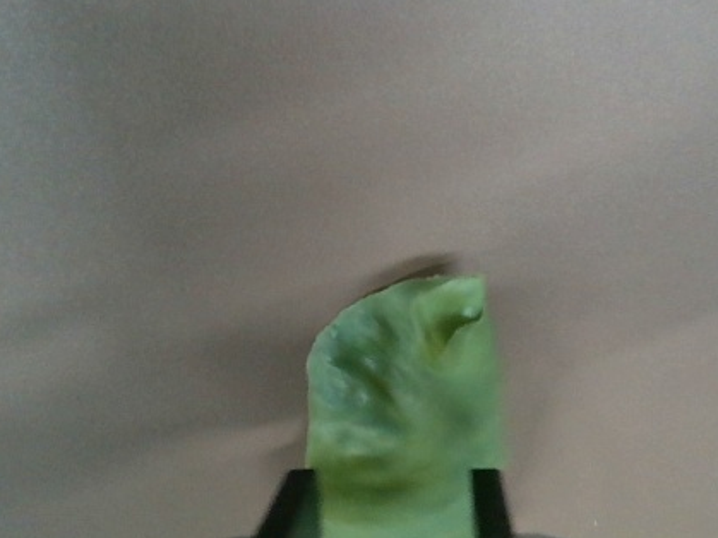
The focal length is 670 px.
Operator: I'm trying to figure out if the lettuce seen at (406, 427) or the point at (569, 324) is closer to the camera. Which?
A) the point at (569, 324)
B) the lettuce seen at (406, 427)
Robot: B)
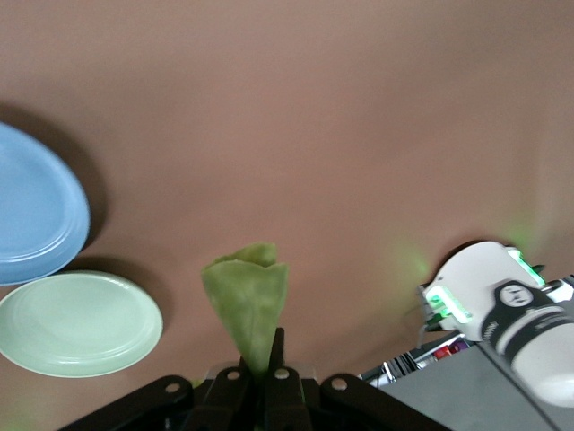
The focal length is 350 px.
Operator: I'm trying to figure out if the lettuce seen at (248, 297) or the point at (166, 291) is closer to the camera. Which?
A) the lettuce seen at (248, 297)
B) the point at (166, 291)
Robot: A)
